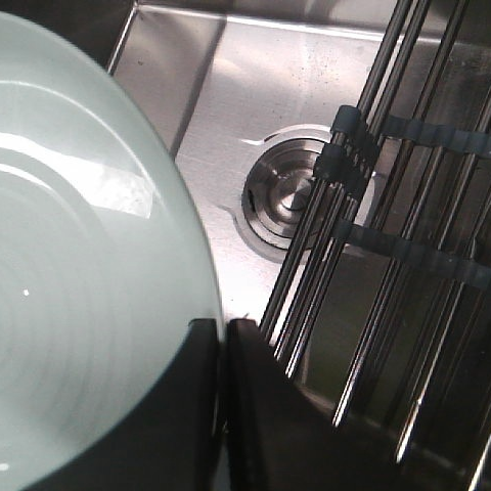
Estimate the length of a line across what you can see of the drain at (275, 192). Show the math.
Actual size ≈ 10.3 cm
Edge pixels: (262, 239), (292, 139)
Apparent size = √((292 − 262)² + (239 − 139)²) = 104 px
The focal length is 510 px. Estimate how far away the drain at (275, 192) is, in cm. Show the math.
Distance = focal length × actual size ÷ apparent size = 510 × 10.3 ÷ 104 = 50.5 cm
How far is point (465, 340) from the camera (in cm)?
40.1
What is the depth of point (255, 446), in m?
0.069
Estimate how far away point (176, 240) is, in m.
0.126
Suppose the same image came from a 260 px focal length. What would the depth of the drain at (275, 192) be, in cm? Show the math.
Distance = focal length × actual size ÷ apparent size = 260 × 10.3 ÷ 104 = 25.8 cm
